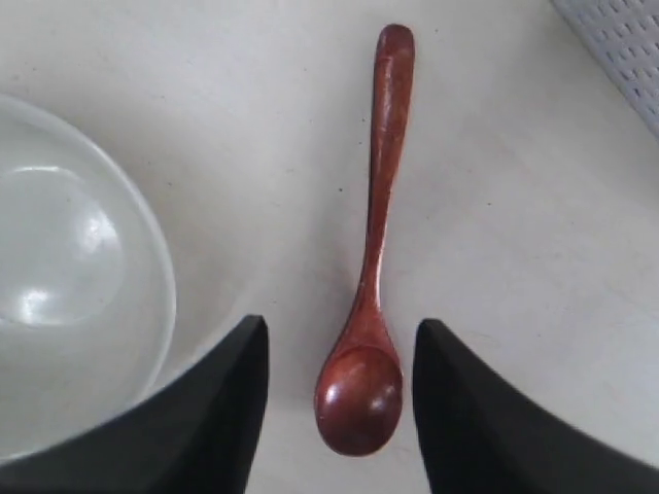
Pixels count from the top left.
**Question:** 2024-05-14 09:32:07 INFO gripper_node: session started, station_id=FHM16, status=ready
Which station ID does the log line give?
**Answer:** FHM16

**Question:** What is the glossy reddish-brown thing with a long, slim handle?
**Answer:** It is a spoon.

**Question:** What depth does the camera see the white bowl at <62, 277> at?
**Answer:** About 21.2 cm

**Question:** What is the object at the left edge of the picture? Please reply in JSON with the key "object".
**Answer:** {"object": "white bowl"}

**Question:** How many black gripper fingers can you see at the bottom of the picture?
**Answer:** Two fingers

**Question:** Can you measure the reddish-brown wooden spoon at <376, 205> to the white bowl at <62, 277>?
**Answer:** About 13.4 cm

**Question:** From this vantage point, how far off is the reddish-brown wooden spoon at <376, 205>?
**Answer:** About 21.4 cm

